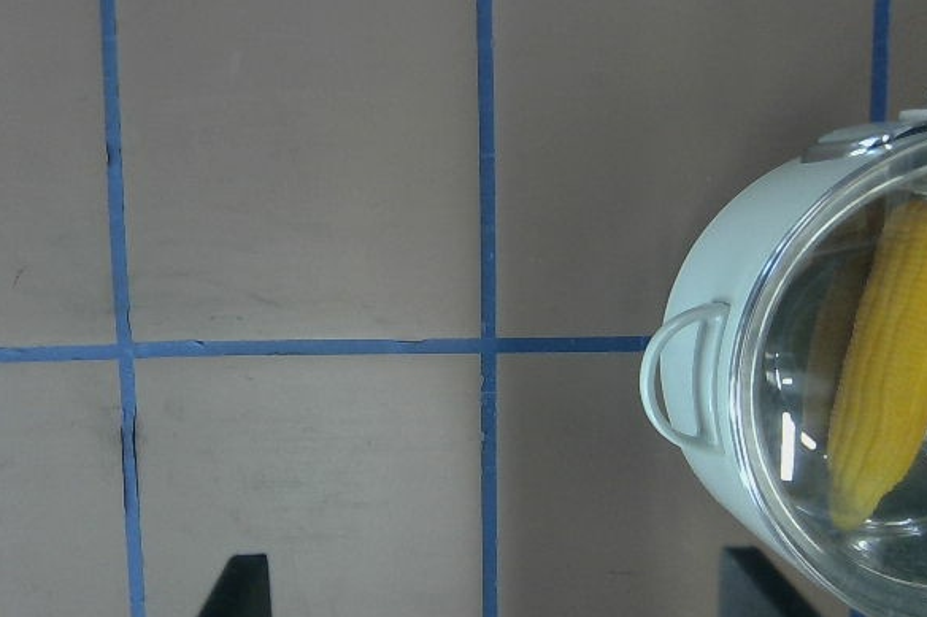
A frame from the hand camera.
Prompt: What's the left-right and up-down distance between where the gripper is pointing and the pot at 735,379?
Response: 127 mm right and 4 mm up.

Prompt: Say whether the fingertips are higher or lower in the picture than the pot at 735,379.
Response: Lower.

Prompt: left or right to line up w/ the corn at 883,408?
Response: Right.

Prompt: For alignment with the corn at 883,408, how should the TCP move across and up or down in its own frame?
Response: 222 mm right and 20 mm down.

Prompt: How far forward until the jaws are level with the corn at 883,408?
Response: 218 mm.

